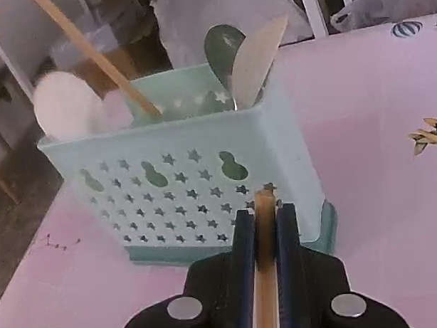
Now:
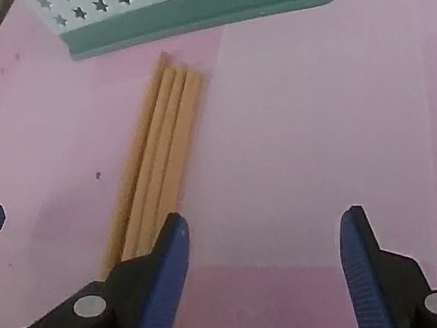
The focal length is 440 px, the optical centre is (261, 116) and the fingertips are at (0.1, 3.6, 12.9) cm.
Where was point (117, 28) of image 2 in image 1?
[170, 253]
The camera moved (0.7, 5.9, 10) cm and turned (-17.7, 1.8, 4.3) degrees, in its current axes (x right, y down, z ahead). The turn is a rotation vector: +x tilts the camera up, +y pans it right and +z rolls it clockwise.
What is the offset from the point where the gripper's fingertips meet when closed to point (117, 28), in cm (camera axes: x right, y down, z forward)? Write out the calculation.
Same point in image 1: (170, 253)
Lens distortion: too large to triangulate
Depth by eye ≈ 24.1 cm
Right of the camera ≈ -8.3 cm
Down from the camera ≈ -5.1 cm
From the fingertips = (right, down, depth) − fingertips = (-8.3, -5.1, 24.1) − (0.1, 3.6, 12.9) = (-8.4, -8.7, 11.2) cm
If I closed now, would that point be between the fingertips? no
